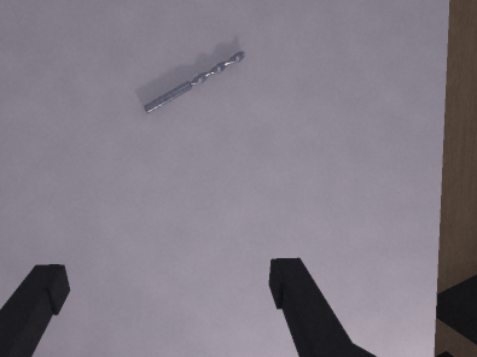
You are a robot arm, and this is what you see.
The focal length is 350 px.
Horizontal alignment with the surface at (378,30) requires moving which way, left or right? right
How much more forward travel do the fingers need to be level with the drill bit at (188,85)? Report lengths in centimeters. 12.5 centimeters
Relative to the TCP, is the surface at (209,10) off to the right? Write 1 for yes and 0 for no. 1
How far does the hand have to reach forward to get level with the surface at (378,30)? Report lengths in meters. 0.171 meters
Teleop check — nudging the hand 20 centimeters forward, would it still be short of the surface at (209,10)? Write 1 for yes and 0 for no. 0
